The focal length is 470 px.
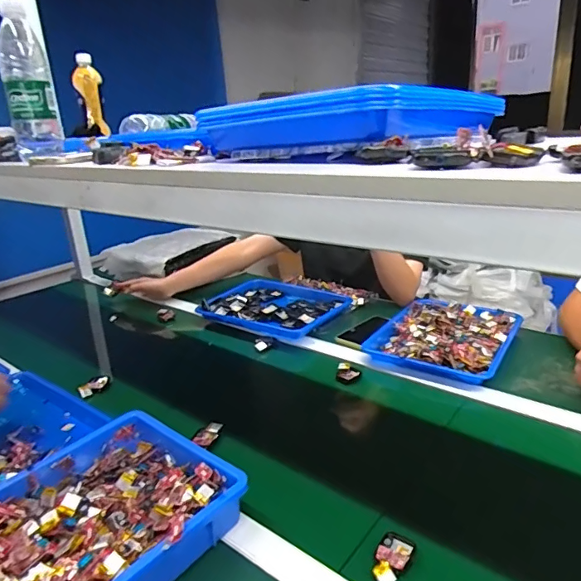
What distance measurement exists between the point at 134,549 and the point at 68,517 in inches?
3.66

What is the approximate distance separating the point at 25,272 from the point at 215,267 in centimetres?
101.4

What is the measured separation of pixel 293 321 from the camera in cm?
103.4

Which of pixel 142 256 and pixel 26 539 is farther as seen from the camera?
pixel 142 256

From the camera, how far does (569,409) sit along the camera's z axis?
741 mm

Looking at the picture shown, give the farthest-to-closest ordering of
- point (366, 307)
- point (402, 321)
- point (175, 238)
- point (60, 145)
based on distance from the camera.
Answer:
point (175, 238), point (366, 307), point (402, 321), point (60, 145)

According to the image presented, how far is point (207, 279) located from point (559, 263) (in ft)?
3.578

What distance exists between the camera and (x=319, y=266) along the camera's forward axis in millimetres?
1298

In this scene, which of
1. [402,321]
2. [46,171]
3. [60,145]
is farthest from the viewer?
[402,321]

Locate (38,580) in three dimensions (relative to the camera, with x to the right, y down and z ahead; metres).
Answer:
(-0.246, 0.284, 0.474)

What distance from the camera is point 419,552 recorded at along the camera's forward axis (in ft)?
1.710

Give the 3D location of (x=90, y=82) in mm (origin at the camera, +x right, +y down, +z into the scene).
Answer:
(-433, -453, 1023)

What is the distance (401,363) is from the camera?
2.821 ft

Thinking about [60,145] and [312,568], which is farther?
[60,145]

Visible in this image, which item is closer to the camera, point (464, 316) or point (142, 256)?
point (464, 316)

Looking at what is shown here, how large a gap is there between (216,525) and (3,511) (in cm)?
24.5

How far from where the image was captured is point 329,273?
1293 mm

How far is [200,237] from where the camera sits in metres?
1.404

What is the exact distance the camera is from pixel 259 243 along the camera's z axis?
1313 mm

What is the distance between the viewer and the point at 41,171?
0.637m

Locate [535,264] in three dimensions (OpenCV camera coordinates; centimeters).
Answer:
(15.1, -1.6, 28.7)

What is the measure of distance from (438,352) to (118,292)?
85.3 cm

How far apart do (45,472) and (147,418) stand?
5.67 inches
